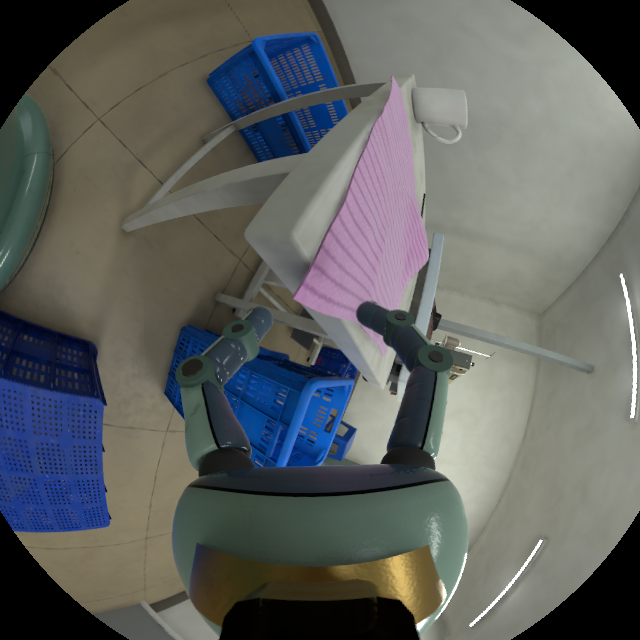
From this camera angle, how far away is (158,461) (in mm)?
659

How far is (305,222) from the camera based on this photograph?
0.092m

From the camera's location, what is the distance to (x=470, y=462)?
2.014 metres

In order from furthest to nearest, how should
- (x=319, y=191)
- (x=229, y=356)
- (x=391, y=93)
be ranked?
(x=391, y=93) > (x=319, y=191) > (x=229, y=356)

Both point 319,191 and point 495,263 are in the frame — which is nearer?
point 319,191

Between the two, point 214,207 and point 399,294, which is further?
point 399,294

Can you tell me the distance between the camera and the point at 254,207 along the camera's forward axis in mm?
867

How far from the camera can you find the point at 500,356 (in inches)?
94.49

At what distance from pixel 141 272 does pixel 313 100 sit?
0.675 m

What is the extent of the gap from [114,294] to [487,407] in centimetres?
353.9

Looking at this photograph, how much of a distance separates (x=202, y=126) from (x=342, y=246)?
0.858 meters

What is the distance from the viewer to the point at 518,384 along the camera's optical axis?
214.7cm

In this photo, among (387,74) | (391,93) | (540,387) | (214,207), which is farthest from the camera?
(540,387)

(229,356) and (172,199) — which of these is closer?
(229,356)

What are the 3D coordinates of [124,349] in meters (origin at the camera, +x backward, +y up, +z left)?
(-0.521, -0.094, 0.625)

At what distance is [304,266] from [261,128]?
2.869 feet

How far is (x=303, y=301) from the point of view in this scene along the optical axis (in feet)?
0.347

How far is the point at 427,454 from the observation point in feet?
0.121

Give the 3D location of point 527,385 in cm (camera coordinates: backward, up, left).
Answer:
(-207.9, -91.2, -288.9)

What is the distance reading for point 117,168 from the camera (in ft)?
1.111

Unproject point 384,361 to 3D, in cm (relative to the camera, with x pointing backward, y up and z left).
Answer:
(-42.8, -8.2, -12.8)

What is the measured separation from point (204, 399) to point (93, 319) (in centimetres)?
72.1

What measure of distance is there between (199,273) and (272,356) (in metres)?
0.410
